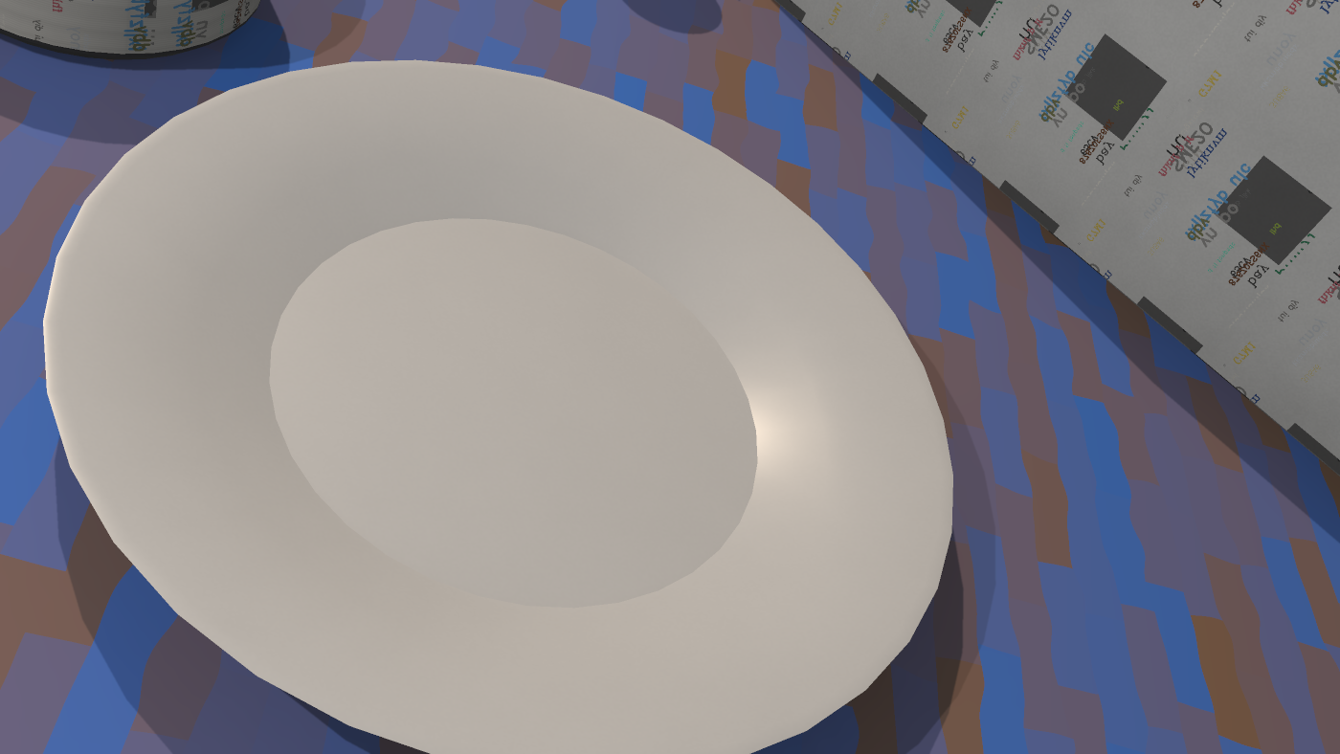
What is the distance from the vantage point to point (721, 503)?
285 mm

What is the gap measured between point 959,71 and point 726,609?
8.80 inches

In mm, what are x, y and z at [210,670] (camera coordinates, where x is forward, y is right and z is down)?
(225, -80, 51)

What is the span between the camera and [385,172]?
31.0cm

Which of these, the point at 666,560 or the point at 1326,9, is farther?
the point at 1326,9

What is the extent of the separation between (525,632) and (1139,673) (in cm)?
14.8

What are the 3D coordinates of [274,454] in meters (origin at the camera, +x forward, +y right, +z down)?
(0.252, -0.077, 0.015)

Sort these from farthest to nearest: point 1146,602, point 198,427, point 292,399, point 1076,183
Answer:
1. point 1076,183
2. point 1146,602
3. point 292,399
4. point 198,427

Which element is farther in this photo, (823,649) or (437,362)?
(437,362)

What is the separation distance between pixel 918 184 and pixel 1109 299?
68 millimetres

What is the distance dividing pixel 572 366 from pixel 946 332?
0.117 metres

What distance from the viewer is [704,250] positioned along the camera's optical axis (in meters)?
0.331

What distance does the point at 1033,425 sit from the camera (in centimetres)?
34.6

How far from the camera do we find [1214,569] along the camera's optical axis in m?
0.332

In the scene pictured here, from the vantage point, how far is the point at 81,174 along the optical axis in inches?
11.41

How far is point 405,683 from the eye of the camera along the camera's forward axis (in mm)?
219

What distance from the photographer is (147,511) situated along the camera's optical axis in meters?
0.222

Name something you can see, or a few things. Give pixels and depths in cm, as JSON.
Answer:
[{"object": "plate", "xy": [497, 415], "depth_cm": 27.9}]
